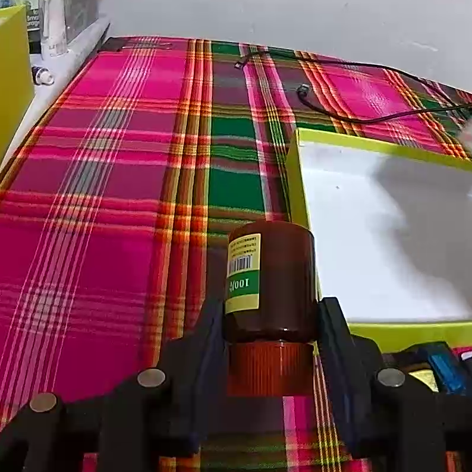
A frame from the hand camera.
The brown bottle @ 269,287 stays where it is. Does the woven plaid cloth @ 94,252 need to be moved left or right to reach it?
right

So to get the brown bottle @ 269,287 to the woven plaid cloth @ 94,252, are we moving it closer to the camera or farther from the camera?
farther

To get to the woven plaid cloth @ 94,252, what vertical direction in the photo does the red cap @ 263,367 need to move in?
up

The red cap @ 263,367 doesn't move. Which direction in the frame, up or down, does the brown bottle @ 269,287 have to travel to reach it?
down

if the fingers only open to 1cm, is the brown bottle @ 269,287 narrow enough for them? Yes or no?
no

